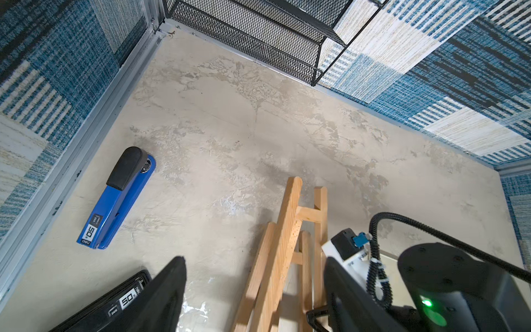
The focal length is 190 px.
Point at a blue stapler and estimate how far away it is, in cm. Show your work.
Pixel: (133, 170)
Edges: (103, 191), (130, 208)
Size in the image = √((130 − 103)² + (208 − 191)²) = 32 px
Physical size ≈ 5.0 cm
Distance = focal length × physical size / size in the image = 190 × 5.0 / 32 = 29.7 cm
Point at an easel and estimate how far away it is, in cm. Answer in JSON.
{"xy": [275, 255], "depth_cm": 24.2}
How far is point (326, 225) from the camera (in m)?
0.305
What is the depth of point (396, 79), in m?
0.488
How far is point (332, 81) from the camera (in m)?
0.535
